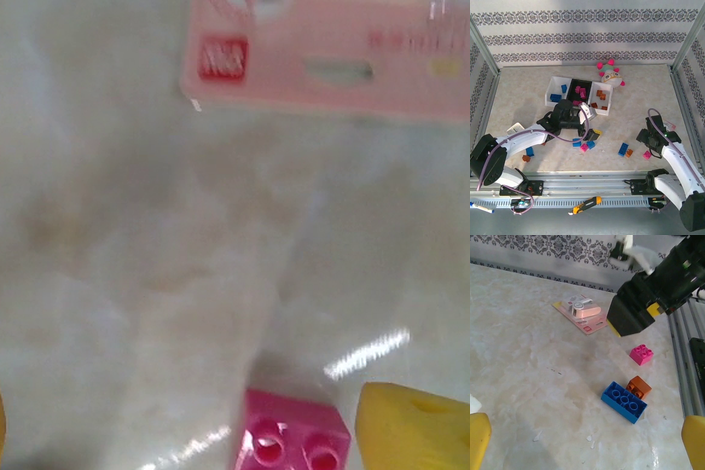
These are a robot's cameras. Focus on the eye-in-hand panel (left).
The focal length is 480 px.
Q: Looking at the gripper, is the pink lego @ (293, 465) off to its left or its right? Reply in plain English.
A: Going by the photo, right.
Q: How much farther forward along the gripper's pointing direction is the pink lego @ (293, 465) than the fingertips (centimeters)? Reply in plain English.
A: That'd be 2.7 cm.
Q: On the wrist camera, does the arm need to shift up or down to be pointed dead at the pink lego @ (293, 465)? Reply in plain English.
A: Head down to aim at the pink lego @ (293, 465).
